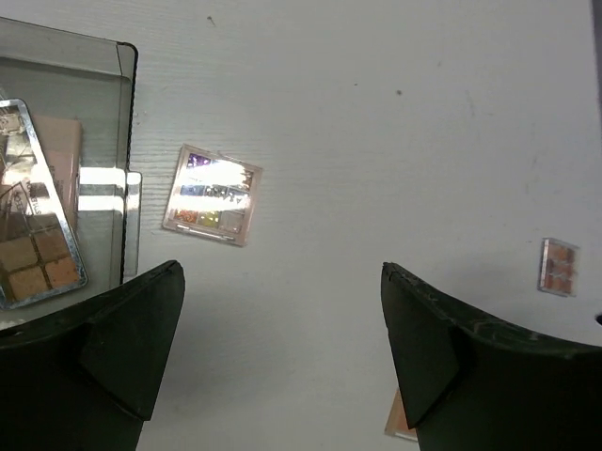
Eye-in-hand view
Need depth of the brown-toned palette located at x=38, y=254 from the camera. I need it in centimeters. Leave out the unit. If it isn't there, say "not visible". 24.2
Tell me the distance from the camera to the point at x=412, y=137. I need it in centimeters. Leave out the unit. 40.7
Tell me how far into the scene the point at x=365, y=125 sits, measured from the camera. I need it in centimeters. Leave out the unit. 38.2
